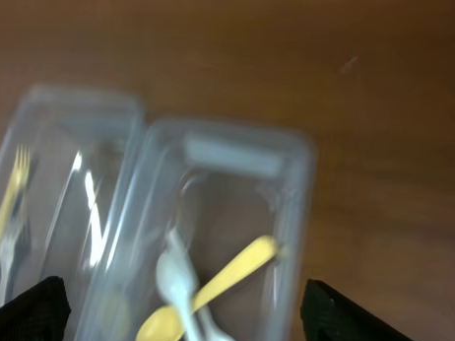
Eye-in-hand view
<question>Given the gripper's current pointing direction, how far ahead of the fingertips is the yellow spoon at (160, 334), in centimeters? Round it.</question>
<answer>14 centimeters from the fingertips.</answer>
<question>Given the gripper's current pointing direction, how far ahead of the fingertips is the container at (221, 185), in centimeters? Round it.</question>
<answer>23 centimeters from the fingertips.</answer>
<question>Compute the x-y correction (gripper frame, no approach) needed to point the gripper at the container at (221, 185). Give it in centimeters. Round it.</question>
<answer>The sideways and vertical offset from the gripper's axis to the container at (221, 185) is 4 centimeters to the right and 8 centimeters down.</answer>
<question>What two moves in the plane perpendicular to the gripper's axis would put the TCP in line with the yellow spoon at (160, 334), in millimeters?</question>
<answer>It's 24 millimeters to the left and 190 millimeters down in the gripper's frame.</answer>
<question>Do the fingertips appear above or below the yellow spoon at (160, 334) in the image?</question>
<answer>The fingertips appear above the yellow spoon at (160, 334) in the image.</answer>
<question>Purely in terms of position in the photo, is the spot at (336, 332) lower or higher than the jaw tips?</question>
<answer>The spot at (336, 332) is lower in the photo.</answer>
